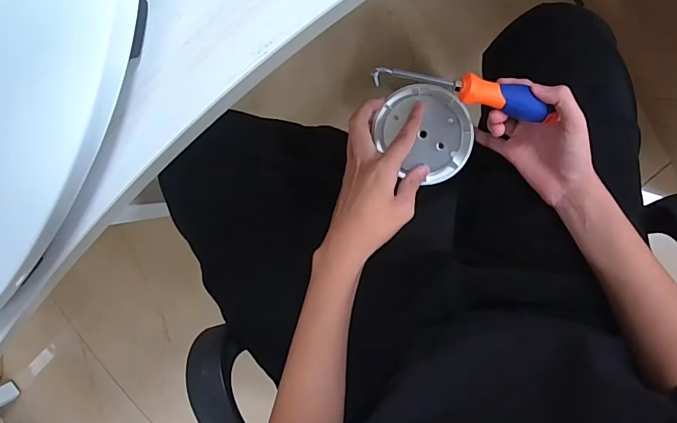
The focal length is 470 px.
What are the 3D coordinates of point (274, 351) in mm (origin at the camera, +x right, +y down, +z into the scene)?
(-80, 169, 552)

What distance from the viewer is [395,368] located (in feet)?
1.368

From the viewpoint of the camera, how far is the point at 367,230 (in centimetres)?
44.6

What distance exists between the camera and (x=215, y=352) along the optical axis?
48.1 centimetres

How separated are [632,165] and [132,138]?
49.9 centimetres

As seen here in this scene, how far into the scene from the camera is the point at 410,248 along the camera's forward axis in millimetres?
559

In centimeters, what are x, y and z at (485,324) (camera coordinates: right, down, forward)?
(13.7, 10.6, 41.8)

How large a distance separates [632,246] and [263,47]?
369 millimetres

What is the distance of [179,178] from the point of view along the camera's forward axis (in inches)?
21.62

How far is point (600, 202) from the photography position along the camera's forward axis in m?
0.397

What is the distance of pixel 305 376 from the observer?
0.425 m

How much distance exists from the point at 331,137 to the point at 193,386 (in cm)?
34.9

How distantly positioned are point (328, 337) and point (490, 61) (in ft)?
1.261

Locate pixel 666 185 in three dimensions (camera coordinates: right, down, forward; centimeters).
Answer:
(71.6, -6.7, 84.9)

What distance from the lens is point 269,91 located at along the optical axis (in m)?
0.930

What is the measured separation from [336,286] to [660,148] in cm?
80.0

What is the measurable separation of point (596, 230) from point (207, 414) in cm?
44.3

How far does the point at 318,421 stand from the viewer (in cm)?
40.7
